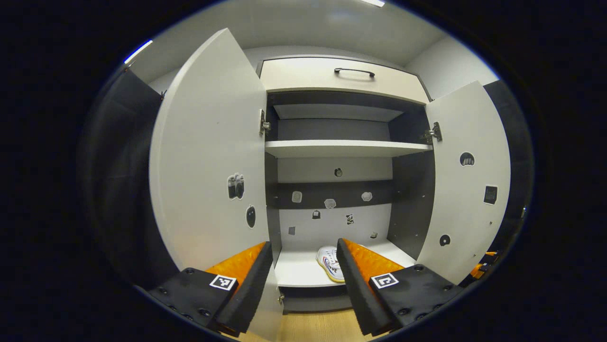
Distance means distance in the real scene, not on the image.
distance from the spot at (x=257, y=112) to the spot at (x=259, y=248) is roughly 28 centimetres
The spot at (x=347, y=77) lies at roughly 33 centimetres from the camera.
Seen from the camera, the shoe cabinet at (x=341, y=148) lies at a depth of 40 centimetres.
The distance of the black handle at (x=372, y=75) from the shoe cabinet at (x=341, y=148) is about 27 centimetres.
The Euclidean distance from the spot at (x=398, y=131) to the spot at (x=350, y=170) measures 28 centimetres.
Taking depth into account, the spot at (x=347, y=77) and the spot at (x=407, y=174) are 45 centimetres apart.
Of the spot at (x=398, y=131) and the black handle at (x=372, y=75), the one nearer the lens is the black handle at (x=372, y=75).
